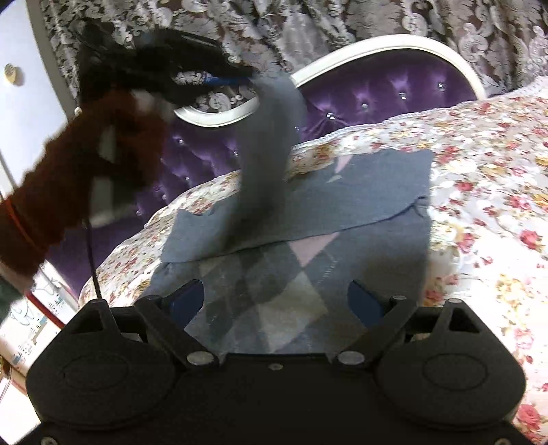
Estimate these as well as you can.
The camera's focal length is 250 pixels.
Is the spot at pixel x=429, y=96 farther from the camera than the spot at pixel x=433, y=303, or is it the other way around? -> the spot at pixel x=429, y=96
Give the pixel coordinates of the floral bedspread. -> x=480, y=191
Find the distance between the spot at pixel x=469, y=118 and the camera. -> 0.331 metres
